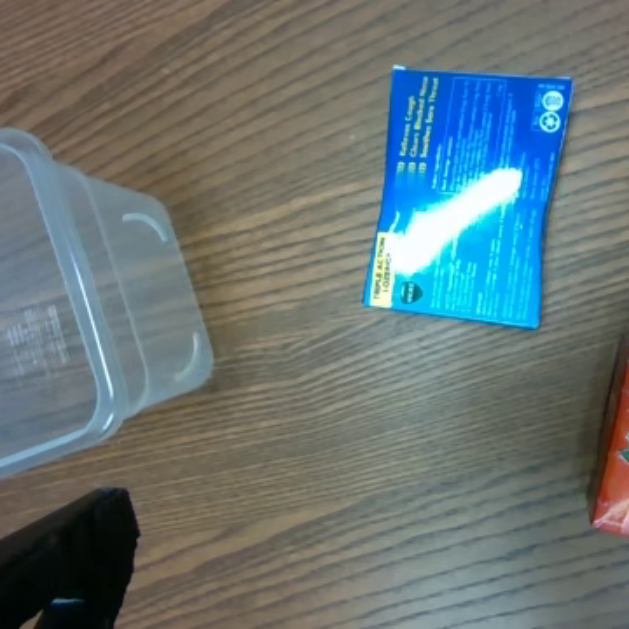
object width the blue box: 7.4 centimeters
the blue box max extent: 11.0 centimeters
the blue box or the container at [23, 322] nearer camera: the blue box
